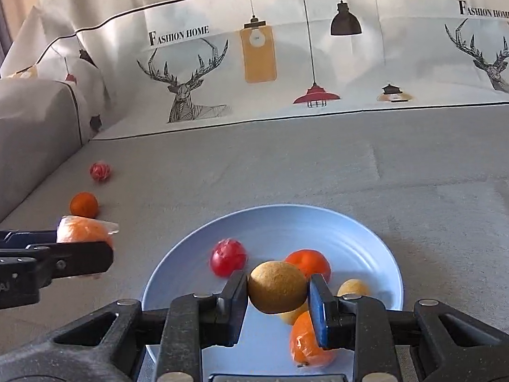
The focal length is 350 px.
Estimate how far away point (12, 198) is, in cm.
39.9
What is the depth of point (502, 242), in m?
0.27
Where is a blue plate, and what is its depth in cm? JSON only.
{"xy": [270, 232], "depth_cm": 32.3}
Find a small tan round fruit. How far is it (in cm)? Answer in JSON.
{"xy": [277, 286], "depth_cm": 12.9}
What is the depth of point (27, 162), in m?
0.43
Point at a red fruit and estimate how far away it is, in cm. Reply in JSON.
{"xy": [228, 257], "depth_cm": 28.7}
